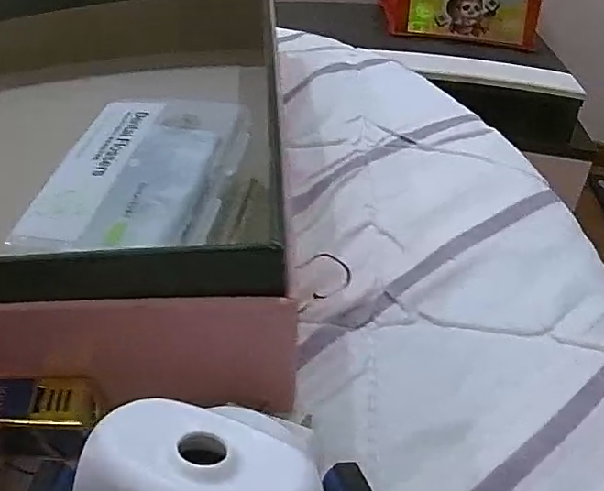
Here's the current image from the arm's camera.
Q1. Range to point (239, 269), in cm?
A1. Looks like 11.7cm.

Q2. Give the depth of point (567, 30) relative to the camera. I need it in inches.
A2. 51.0in or so.

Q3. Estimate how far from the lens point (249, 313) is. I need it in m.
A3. About 0.124m from the camera.

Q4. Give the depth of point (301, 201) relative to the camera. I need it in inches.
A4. 8.5in.

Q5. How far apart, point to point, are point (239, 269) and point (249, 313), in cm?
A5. Estimated: 1.2cm.

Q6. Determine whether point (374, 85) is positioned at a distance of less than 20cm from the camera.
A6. nope

